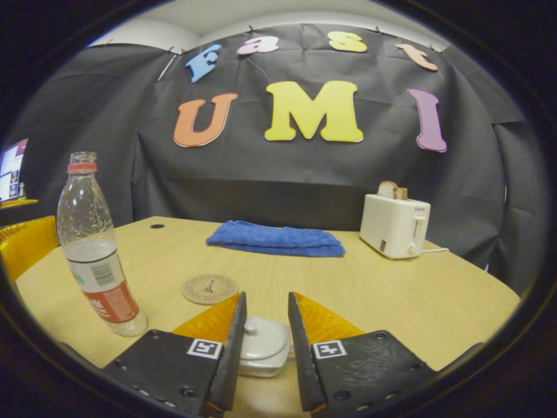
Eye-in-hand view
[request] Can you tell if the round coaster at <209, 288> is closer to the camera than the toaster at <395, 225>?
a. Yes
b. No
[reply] a
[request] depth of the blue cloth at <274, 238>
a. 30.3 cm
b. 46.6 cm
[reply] b
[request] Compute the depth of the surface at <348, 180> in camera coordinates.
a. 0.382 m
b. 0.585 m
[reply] b
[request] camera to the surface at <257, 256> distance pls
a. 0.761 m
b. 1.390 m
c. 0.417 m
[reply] c
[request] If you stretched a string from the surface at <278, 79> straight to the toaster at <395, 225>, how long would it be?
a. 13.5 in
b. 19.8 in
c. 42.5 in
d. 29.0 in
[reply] d
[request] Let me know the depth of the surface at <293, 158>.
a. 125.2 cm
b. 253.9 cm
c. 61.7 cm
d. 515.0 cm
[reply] c
